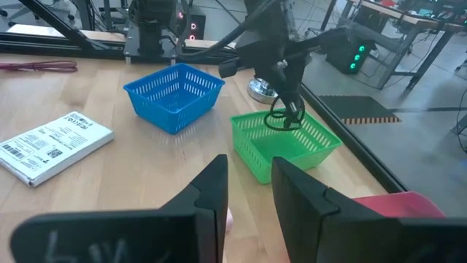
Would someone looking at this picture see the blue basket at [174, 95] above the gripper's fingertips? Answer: Yes.
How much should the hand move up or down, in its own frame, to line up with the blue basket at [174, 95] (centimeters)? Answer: 5.1 cm down.
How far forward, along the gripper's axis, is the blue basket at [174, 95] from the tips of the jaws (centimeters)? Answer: 39.3 cm.
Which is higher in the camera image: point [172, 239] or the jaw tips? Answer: The jaw tips.
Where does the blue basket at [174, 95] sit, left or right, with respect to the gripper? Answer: Left.
